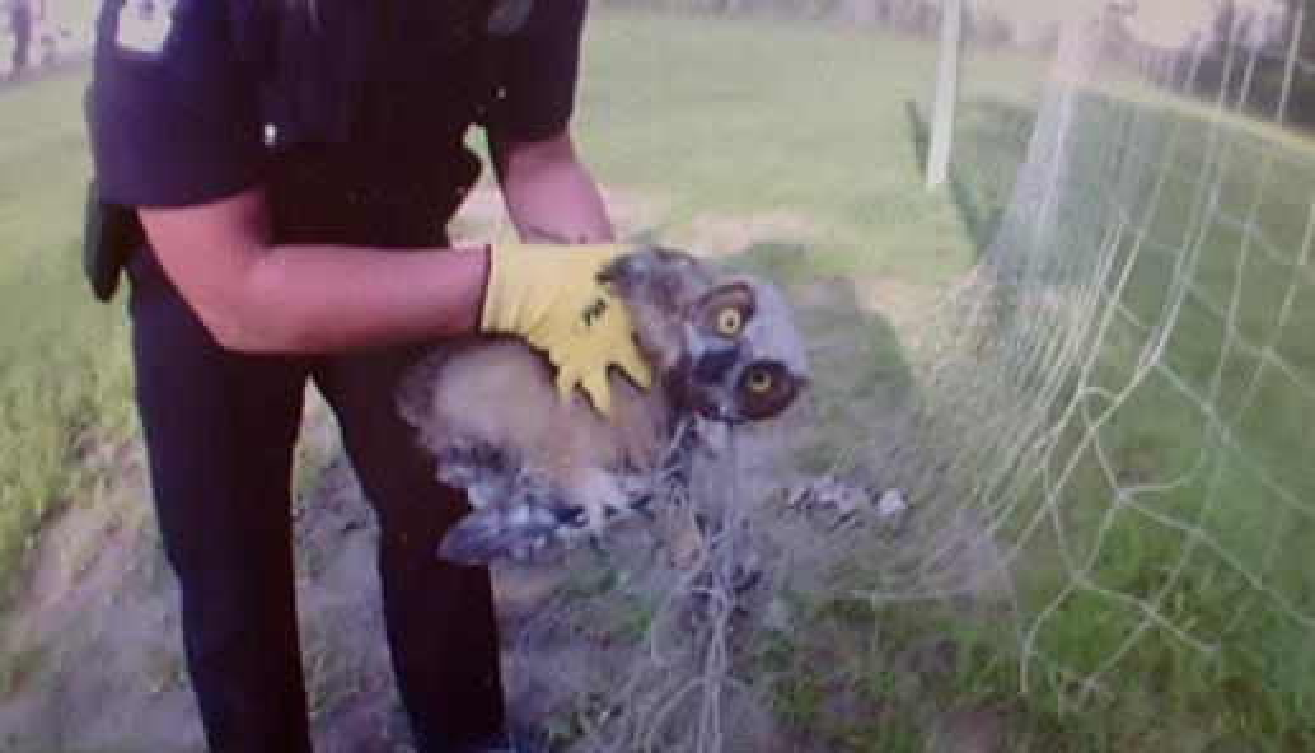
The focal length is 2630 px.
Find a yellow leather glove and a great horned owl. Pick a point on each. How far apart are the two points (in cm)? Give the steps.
Yellow leather glove: at (563, 314), depth ≈ 211.0 cm
Great horned owl: at (571, 441), depth ≈ 214.5 cm
Gap in the image plane ≈ 10.3 cm
Depth gap = 214.5 - 211.0 = 3.5 cm
Distance = √(gap in the image plane² + depth gap²) = √(10.3² + 3.5²) = 10.9 cm
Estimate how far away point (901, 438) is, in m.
2.254
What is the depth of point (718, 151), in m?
2.264
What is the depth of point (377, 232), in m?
2.115
